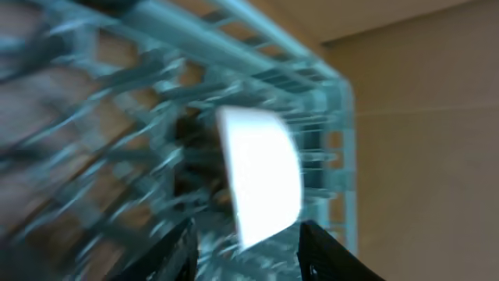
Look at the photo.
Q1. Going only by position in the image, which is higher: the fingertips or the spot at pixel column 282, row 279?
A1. The fingertips are higher in the image.

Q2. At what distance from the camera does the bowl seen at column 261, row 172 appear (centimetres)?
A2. Close to 17.4 centimetres.

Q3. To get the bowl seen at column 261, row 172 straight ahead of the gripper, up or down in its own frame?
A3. Go down.

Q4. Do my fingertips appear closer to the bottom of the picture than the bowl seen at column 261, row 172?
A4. Yes.

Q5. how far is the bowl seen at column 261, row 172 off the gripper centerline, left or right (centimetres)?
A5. I'd say 0.9 centimetres right.

